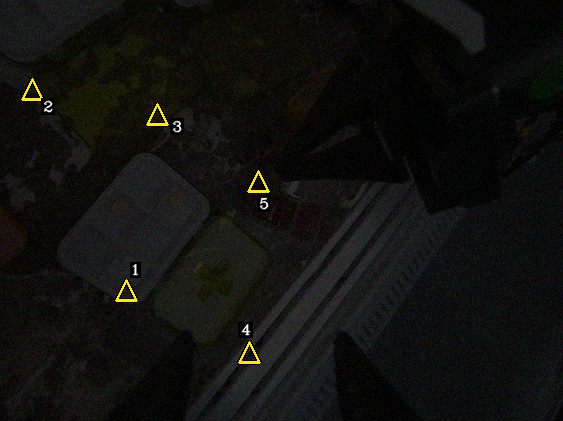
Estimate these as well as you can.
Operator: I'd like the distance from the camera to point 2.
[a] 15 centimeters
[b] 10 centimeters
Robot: [a] 15 centimeters
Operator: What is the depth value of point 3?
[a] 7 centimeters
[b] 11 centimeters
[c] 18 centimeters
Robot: [c] 18 centimeters
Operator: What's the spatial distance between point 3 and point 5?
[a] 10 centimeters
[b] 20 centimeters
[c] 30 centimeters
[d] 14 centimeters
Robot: [a] 10 centimeters
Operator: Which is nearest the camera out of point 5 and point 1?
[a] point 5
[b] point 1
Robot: [b] point 1
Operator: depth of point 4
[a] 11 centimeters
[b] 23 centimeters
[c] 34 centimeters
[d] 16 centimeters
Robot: [b] 23 centimeters
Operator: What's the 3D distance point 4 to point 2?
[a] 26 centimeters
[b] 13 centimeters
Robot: [a] 26 centimeters
